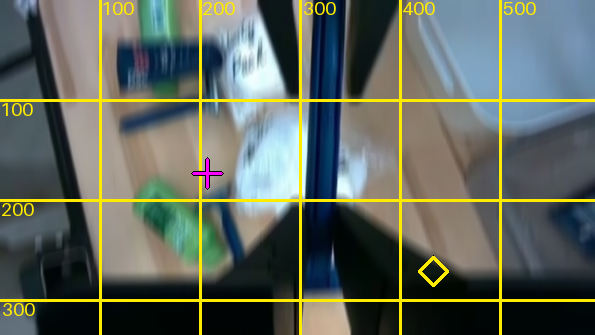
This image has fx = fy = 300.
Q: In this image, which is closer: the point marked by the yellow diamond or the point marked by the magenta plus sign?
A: the point marked by the yellow diamond
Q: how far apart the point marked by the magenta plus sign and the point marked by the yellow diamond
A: roughly 26.1 centimetres
